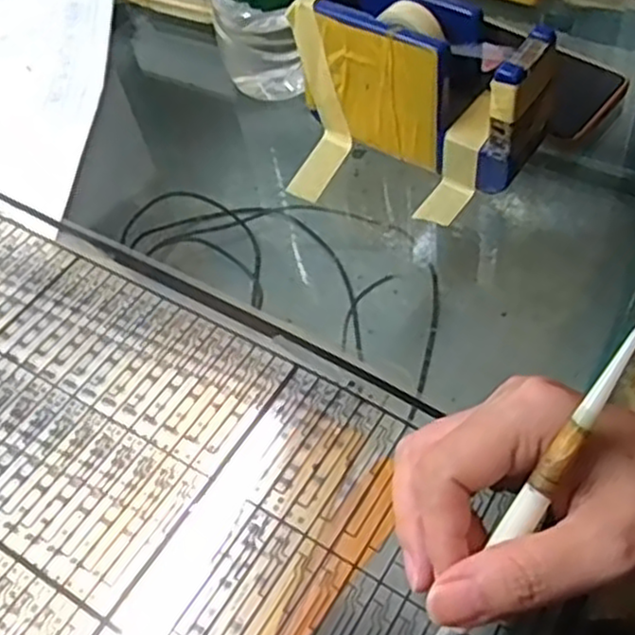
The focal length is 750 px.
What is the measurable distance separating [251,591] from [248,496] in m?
0.036

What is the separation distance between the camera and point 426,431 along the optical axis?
0.284 m

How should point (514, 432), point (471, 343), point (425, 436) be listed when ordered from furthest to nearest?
1. point (471, 343)
2. point (425, 436)
3. point (514, 432)

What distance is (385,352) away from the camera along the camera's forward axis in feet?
1.827

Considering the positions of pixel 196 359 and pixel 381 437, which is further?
pixel 196 359

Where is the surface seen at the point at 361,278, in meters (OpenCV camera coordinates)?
(0.035, -0.031, 0.589)

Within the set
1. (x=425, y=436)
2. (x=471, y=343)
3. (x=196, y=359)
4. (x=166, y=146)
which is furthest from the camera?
(x=166, y=146)

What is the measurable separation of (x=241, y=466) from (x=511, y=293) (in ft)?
1.028

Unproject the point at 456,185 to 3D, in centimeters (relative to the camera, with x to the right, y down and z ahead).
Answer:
(7.7, -7.3, 40.3)

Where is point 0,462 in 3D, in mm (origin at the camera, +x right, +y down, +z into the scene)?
(-131, 59, 335)

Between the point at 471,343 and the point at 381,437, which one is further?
the point at 471,343

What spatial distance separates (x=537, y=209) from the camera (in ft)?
2.018

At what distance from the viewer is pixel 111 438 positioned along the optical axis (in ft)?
1.094

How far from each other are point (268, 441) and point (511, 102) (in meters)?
0.189

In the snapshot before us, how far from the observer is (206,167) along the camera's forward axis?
956 mm

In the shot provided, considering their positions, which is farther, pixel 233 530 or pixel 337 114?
pixel 337 114

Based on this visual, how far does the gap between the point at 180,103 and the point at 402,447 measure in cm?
71.1

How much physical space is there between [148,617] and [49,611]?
0.037 metres

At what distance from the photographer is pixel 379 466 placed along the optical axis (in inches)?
12.25

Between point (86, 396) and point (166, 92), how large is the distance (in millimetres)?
634

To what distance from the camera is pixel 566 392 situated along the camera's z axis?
0.247 meters

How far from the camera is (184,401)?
1.114 feet

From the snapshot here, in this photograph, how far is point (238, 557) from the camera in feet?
0.970
